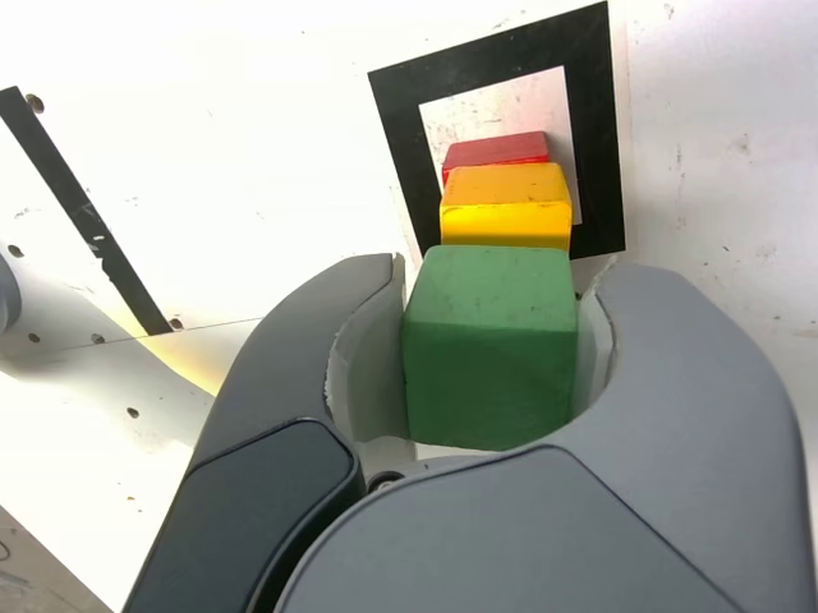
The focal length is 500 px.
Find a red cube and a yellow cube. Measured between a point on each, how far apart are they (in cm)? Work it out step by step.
Red cube: pixel (527, 147), depth ~ 19.9 cm
Yellow cube: pixel (513, 204), depth ~ 15.2 cm
Difference in the image plane ~ 3.6 cm
Depth difference = 19.9 - 15.2 = 4.7 cm
Straight-line distance = sqrt(difference in the image plane**2 + depth difference**2) = sqrt(3.6**2 + 4.7**2) = 5.9 cm
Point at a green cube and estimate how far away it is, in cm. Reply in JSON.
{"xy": [524, 345], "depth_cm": 10.8}
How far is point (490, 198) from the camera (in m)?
0.16
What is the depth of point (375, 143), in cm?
22.9
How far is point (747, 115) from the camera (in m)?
0.20
